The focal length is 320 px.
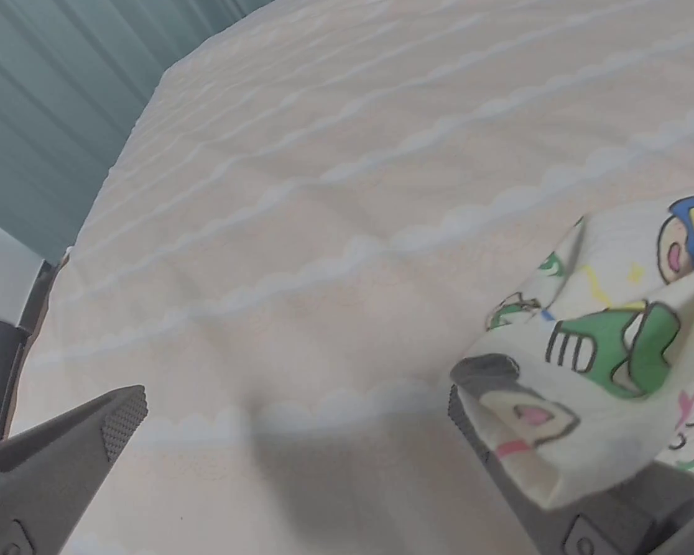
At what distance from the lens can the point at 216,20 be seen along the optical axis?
0.90 meters

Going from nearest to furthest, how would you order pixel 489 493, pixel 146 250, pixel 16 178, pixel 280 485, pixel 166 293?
pixel 489 493 → pixel 280 485 → pixel 166 293 → pixel 146 250 → pixel 16 178

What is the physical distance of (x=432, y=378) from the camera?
132 mm

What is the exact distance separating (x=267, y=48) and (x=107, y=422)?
590 mm

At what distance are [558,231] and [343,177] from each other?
136 mm

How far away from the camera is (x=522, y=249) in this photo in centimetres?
14.4

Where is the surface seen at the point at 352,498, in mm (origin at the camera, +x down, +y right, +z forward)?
(88, 4, 118)

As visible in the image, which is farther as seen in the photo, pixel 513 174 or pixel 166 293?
pixel 166 293

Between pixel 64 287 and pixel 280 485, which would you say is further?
pixel 64 287

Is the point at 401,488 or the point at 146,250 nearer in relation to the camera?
the point at 401,488

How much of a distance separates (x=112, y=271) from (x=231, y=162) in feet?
0.56

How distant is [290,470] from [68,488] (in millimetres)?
99

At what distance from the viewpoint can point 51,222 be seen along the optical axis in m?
1.29

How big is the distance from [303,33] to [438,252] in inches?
18.75

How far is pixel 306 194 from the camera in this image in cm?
21.9

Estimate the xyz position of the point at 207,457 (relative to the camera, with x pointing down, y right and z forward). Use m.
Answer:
(0.094, -0.068, 0.146)

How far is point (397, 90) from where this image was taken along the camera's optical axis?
24.4cm

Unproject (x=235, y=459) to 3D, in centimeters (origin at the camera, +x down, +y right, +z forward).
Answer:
(9.0, -5.0, 14.1)

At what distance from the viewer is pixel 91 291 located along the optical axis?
28.0cm

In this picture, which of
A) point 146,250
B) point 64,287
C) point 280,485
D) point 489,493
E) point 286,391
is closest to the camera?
point 489,493

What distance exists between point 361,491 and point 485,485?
4.6cm

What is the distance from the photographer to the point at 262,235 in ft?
0.71

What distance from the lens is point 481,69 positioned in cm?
21.8
